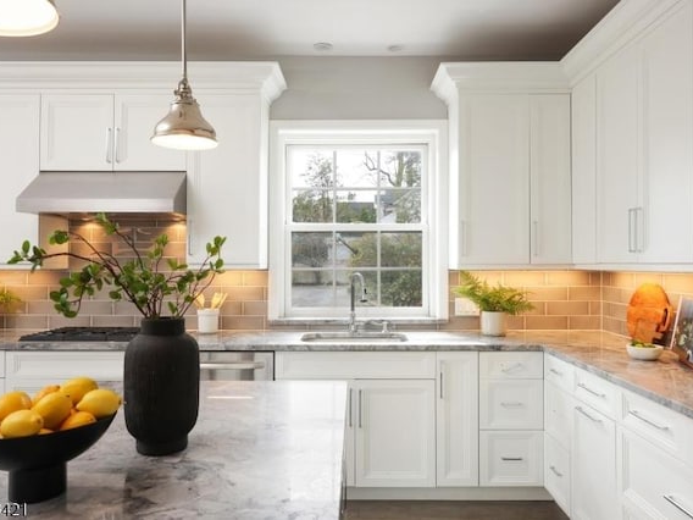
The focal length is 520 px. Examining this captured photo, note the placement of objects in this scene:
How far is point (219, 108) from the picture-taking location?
3.14 m

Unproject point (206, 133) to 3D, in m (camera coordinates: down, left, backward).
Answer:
(-0.44, 0.48, -1.81)

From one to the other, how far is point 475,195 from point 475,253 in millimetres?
345

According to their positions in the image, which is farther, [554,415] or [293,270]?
[293,270]

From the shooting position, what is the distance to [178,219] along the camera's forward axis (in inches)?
133

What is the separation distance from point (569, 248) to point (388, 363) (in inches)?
51.4

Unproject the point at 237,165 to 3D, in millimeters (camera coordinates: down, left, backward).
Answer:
(-568, 655, -3141)

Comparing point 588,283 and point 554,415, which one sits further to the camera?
point 588,283

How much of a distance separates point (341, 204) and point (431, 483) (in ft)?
6.13

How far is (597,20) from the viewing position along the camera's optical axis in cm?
304

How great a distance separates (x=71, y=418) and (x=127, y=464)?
21cm

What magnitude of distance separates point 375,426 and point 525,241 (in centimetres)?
140

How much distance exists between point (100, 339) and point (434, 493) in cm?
209

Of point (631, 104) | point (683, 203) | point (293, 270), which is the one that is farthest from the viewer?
point (293, 270)

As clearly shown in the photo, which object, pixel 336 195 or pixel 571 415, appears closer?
pixel 571 415

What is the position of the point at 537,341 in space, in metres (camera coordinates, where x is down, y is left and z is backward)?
(0.46, -1.09, -2.97)

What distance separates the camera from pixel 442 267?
3.43 meters

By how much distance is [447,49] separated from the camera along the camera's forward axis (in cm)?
337

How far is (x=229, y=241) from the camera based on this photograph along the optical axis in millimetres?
3145

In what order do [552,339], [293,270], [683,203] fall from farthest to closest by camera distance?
[293,270], [552,339], [683,203]

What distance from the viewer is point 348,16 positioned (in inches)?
117

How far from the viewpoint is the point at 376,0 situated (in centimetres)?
279

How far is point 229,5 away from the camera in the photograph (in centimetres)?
286
